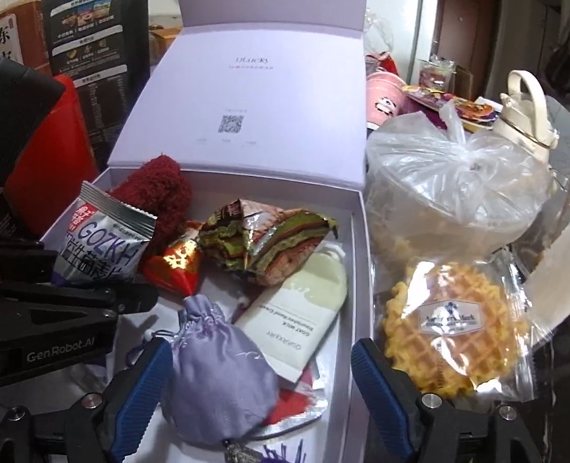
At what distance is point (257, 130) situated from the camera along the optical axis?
0.736ft

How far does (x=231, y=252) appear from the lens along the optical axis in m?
0.175

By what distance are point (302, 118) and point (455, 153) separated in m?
0.124

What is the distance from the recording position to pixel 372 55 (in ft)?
1.780

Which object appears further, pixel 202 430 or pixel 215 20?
pixel 215 20

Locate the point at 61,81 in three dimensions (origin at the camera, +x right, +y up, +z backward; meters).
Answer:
(-0.189, 0.140, -0.172)

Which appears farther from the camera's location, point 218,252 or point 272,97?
point 272,97

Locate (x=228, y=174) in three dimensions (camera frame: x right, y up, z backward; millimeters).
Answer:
(-42, 44, -215)

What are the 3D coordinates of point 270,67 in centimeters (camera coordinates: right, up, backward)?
(-1.1, 15.9, -25.0)

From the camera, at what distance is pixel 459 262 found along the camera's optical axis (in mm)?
167

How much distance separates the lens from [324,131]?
223 millimetres

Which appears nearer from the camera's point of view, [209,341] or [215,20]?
[209,341]

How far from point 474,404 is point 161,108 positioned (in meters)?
0.347

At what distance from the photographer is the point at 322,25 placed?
277 mm

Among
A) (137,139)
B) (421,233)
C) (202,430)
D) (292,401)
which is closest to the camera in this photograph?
(202,430)

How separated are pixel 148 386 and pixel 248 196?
0.167m

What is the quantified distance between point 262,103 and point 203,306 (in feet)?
0.577

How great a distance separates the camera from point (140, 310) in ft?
0.503

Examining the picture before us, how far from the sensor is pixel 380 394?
0.272 ft

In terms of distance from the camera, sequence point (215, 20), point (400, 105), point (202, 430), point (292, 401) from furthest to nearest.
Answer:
point (400, 105) → point (215, 20) → point (292, 401) → point (202, 430)

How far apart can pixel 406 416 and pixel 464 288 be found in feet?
0.384

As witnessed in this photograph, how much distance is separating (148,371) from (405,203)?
0.167 meters

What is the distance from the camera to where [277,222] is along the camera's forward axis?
0.538 ft
